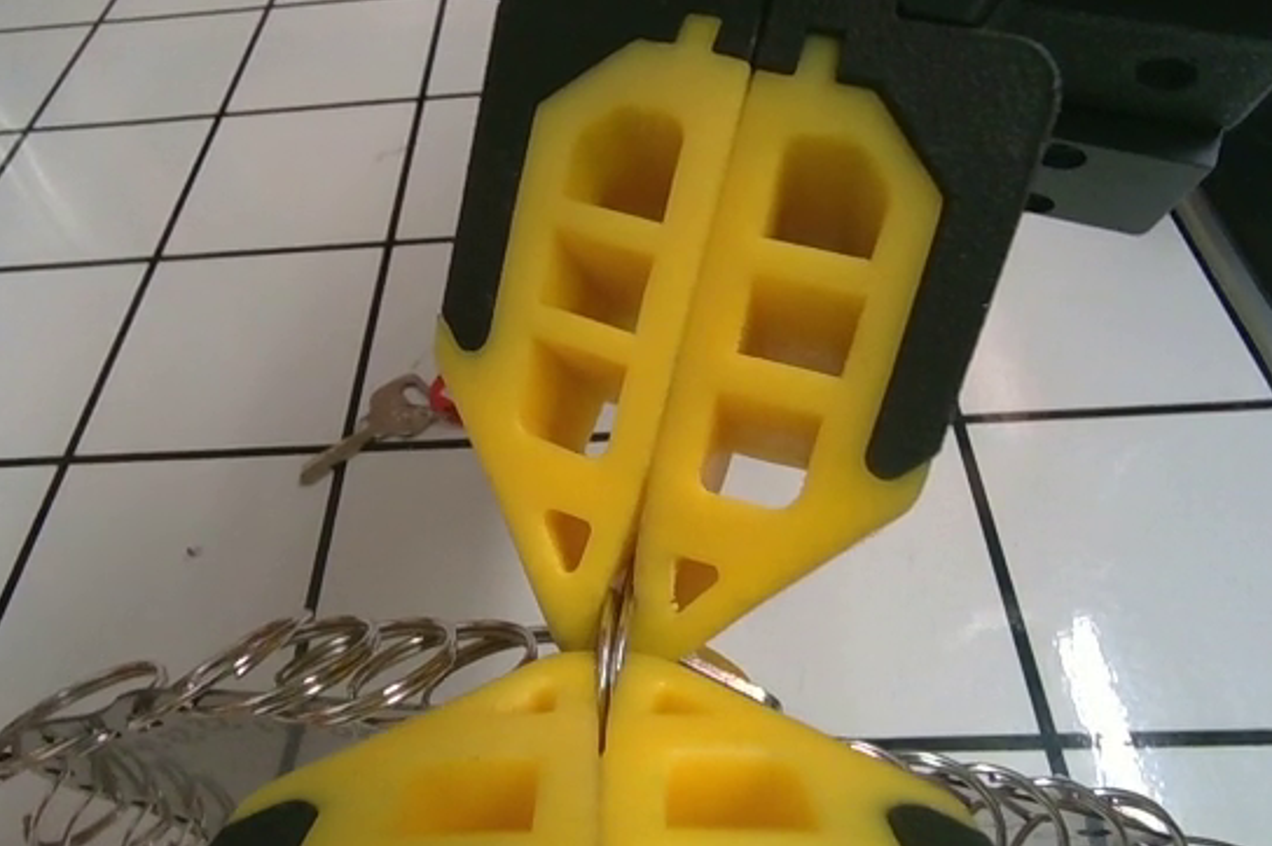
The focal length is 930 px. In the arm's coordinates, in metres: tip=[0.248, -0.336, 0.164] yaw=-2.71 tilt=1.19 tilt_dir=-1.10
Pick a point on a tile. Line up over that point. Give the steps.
Tile: pixel (1172, 541)
Where the gripper would land: below the image
Gap right in the image ≈ 0.148 m
Gap up in the image ≈ 0.100 m
Image right, in the arm's axes = (cos(yaw), sin(yaw)) = (cos(-2.71), sin(-2.71)) = (-0.908, -0.418)
Image up, in the arm's axes = (-sin(yaw), cos(yaw)) = (0.418, -0.908)
Move = gap right × image right + gap up × image up = 0.148 × (-0.908, -0.418) + 0.100 × (0.418, -0.908) = (-0.093, -0.153) m
Goal = tip + move = (0.248, -0.336) + (-0.093, -0.153) = (0.155, -0.489) m
Distance to move = √((-0.093)² + (-0.153)²) = 0.179 m
Already lined up (within 0.02 m)? 0.179 ≥ 0.02, so no
